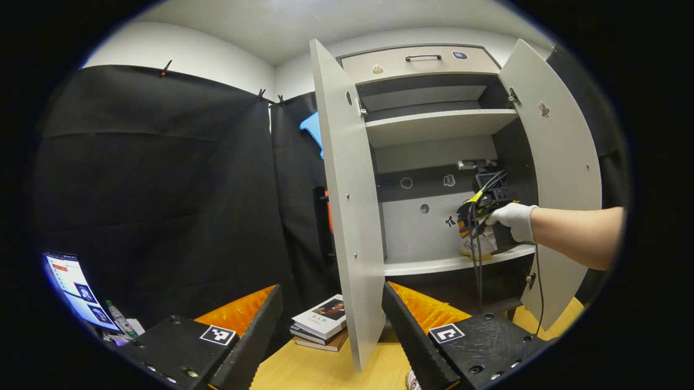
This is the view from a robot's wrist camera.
1. Could you tell me how far apart the spot at x=280, y=276 and the spot at x=244, y=81 really are, in cm? No need to be exact. Answer in JSON.
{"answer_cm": 160}
2. Give the depth of the spot at x=244, y=81 relative to the camera. (in cm) No need to be exact. Answer in JSON.
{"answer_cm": 118}
3. need distance the spot at x=249, y=107 to the spot at x=302, y=141
(in cm) No need to be exact. Answer in JSON.
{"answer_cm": 39}
4. Find the distance between the spot at x=437, y=79 and the camera. (in cm) No need to be exact. Answer in JSON.
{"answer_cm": 47}
5. Say the depth of the spot at x=280, y=276. (in cm) No need to be exact. Answer in JSON.
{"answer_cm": 95}
6. From the camera, how far is the spot at x=305, y=228, in cm? No need to be exact. Answer in JSON.
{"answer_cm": 104}
